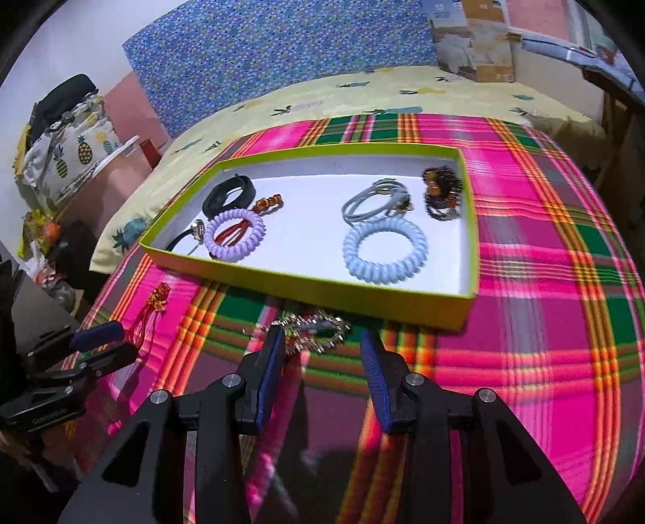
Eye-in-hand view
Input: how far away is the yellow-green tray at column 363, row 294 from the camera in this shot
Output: ~11.3 centimetres
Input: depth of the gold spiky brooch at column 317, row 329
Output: ~13.7 centimetres
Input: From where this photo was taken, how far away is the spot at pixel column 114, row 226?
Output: ~56.0 centimetres
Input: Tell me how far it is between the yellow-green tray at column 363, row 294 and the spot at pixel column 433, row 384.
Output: ~5.3 centimetres
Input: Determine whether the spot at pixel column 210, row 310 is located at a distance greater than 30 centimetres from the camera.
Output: no
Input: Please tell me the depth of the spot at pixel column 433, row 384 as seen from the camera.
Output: ~7.3 centimetres
